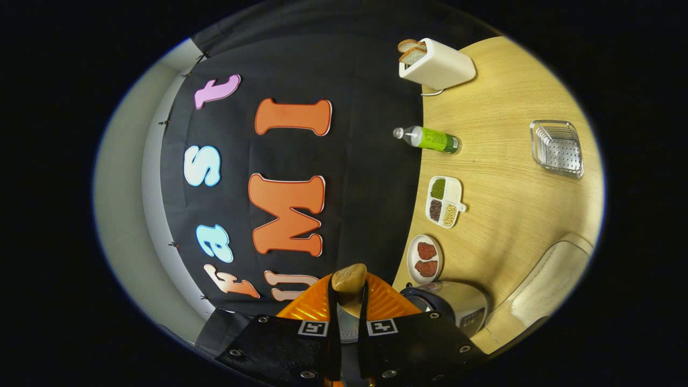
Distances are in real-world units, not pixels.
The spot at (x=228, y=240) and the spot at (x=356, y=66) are 41.4 inches apart.
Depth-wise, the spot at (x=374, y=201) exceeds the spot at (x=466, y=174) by 11.7 inches.
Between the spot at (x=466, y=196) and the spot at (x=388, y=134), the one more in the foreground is the spot at (x=466, y=196).
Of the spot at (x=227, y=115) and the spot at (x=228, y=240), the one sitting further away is the spot at (x=228, y=240).
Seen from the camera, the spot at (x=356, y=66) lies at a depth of 20.7 inches.
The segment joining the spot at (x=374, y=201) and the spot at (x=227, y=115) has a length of 29.6 inches.
